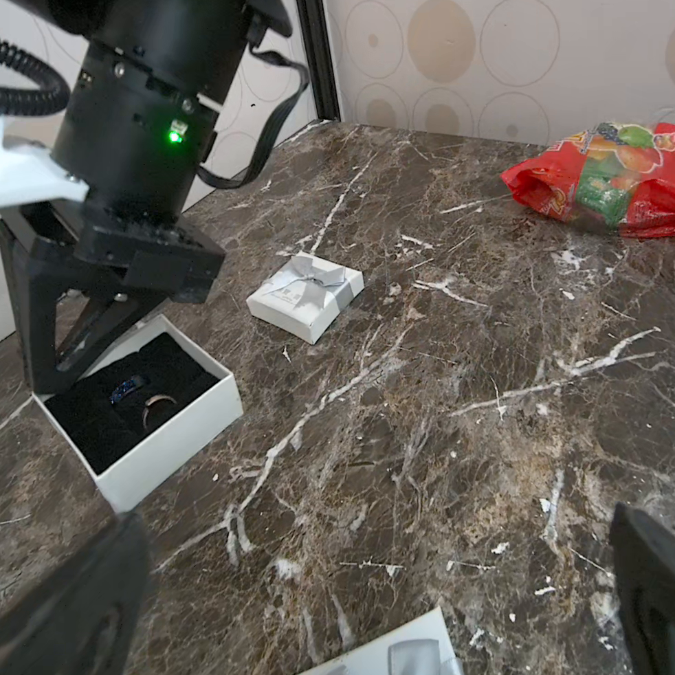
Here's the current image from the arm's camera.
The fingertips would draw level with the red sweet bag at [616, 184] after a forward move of 35 cm.
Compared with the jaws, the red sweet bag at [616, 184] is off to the right.
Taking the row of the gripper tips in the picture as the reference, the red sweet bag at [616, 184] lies above it.
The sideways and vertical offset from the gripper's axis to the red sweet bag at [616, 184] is 22 cm right and 4 cm down.
